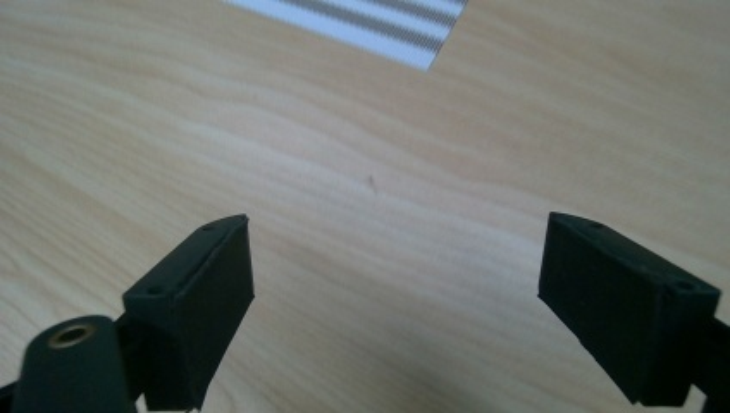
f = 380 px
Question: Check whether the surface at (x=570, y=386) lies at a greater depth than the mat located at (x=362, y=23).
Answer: no

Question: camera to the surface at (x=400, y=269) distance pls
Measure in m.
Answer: 0.152 m

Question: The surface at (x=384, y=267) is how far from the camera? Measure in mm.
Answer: 152 mm

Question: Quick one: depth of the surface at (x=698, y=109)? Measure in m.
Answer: 0.193 m

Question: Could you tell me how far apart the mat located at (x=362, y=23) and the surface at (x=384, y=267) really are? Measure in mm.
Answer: 148 mm

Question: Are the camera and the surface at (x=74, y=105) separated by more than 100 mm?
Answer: yes

